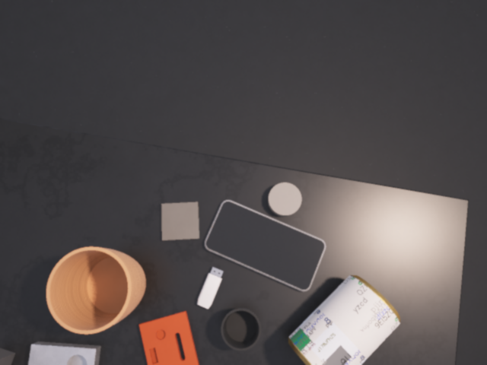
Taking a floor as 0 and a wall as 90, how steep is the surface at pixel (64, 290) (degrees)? ~88°
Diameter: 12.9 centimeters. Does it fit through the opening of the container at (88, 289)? no
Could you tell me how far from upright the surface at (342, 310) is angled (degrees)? ~51°
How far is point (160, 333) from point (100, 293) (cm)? ~8.9 centimeters
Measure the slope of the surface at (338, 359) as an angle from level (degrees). ~10°
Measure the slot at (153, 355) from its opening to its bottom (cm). ~0.5 centimeters
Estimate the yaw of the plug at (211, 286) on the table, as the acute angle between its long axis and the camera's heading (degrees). ~21°
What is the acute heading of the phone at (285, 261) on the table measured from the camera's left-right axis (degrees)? ~23°
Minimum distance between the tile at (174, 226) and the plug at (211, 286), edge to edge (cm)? ~4.0 centimeters
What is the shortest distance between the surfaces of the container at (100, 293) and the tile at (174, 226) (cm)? ~4.0 centimeters
